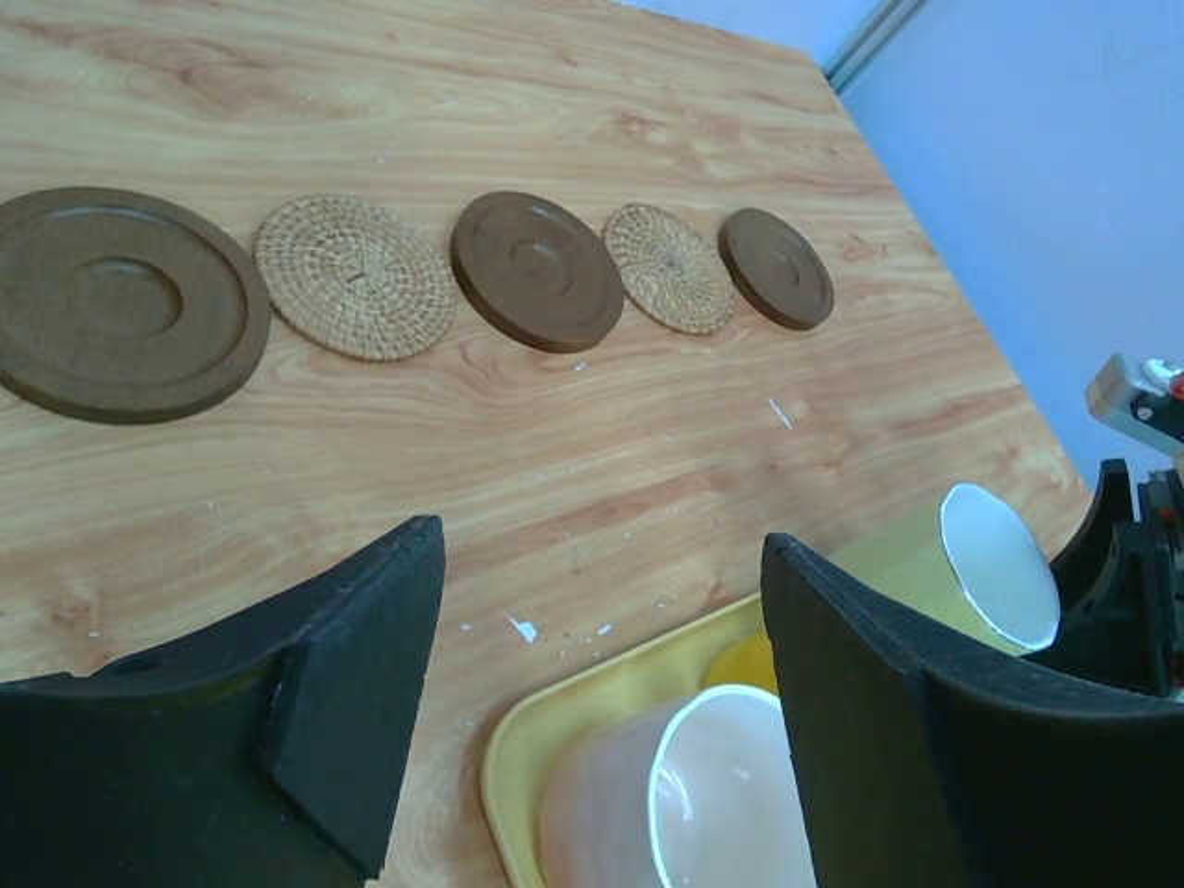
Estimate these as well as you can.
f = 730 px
Input: Do you know how wide the tan woven coaster @ 352,276 is?
Output: 98 mm.
Input: Pick the nearer of the tan woven coaster @ 352,276 and the brown coaster @ 134,306.
Output: The brown coaster.
Input: Give me the range from the camera to the tray @ 663,670.
Output: 353 mm.
